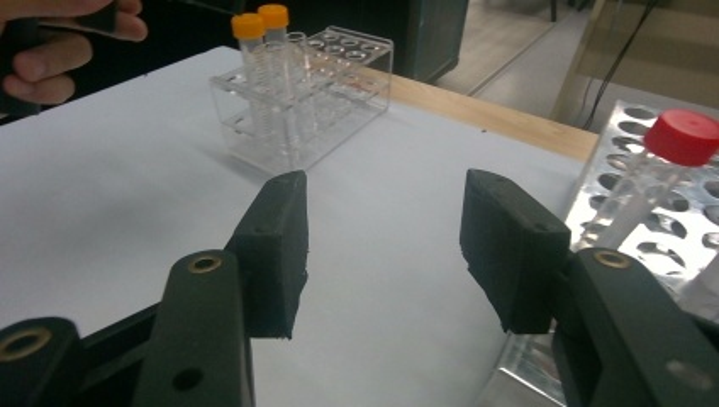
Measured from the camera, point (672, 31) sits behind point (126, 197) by 79.4 centimeters.
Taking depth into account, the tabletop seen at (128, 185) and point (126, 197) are 1.5 centimeters apart.
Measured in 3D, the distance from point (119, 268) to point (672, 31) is 148.7 centimeters.
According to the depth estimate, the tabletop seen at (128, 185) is 30.5 centimeters from the camera.
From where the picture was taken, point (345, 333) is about 21.2 centimeters away.
